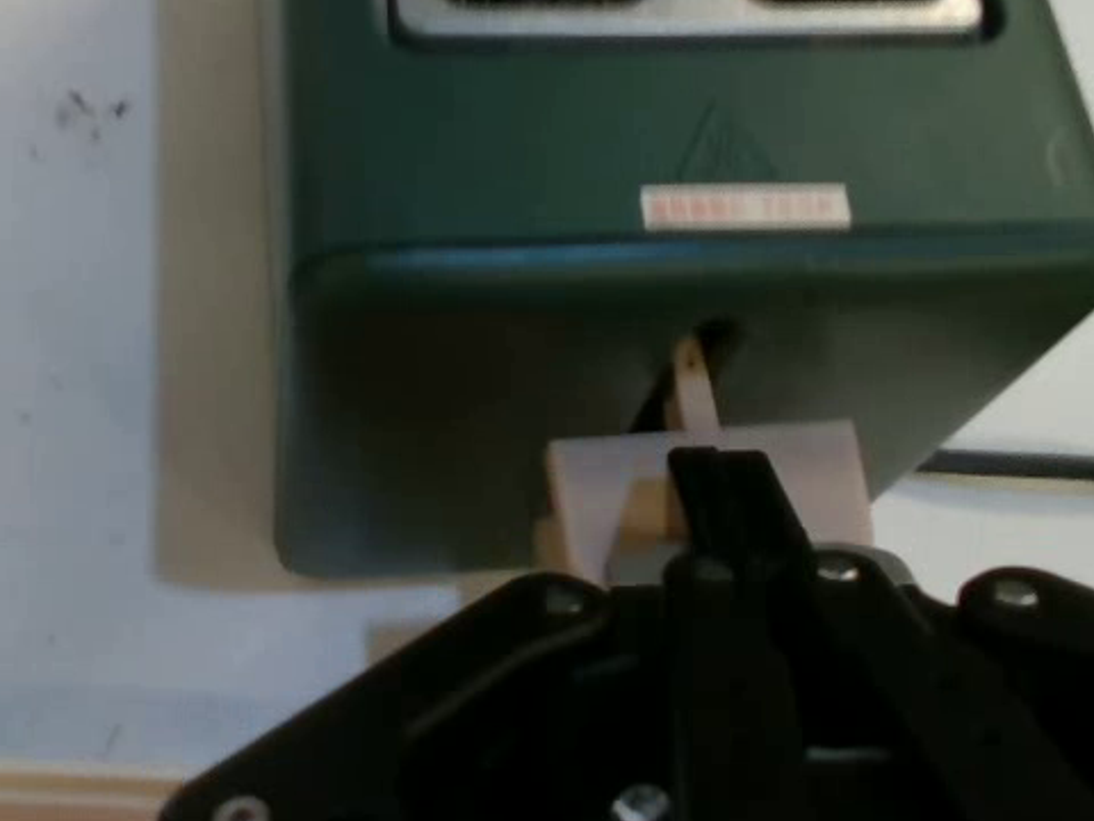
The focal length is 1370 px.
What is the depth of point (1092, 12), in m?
0.43
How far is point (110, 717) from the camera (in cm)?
30.3
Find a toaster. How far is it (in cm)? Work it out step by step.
Pixel: (561, 153)
Edge pixels: (271, 161), (1093, 133)
Apparent size = √((1093 - 271)² + (161 - 133)²) = 822 px
Physical size ≈ 12.4 cm
Depth = focal length × physical size / apparent size = 1370 × 12.4 / 822 = 20.7 cm
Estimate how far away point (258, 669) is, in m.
0.31
